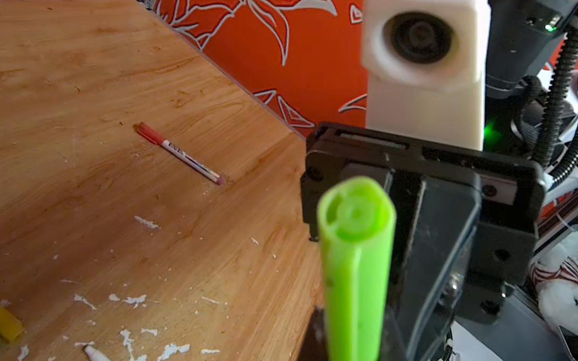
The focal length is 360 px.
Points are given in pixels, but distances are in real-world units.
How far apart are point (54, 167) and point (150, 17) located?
0.448 meters

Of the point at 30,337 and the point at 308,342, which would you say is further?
the point at 30,337

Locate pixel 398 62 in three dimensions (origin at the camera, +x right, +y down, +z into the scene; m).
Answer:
(0.034, -0.034, 0.104)

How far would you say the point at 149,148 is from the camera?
0.547 metres

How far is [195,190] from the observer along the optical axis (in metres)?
0.538

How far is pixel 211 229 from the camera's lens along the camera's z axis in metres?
0.510

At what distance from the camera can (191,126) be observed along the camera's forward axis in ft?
2.039

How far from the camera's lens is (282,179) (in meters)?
0.649

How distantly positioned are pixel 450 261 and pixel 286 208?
19.49 inches

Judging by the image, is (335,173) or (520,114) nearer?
(335,173)

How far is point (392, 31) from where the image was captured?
0.096m

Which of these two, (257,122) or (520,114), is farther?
(257,122)

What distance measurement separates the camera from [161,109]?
61.3cm

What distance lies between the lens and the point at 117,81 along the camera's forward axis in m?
0.604

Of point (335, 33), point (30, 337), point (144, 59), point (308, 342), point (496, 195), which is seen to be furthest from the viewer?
point (335, 33)

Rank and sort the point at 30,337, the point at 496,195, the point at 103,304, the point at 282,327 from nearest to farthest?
the point at 496,195
the point at 30,337
the point at 103,304
the point at 282,327

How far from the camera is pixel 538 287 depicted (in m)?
0.818

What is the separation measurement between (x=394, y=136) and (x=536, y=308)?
883mm

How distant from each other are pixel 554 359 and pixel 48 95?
0.973m

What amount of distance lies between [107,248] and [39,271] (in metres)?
0.057

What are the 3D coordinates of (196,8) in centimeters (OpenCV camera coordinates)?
(-21.3, -38.0, 83.8)

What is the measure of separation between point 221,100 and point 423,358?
644 millimetres

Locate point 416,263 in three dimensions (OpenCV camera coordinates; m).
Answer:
(0.041, 0.024, 0.115)
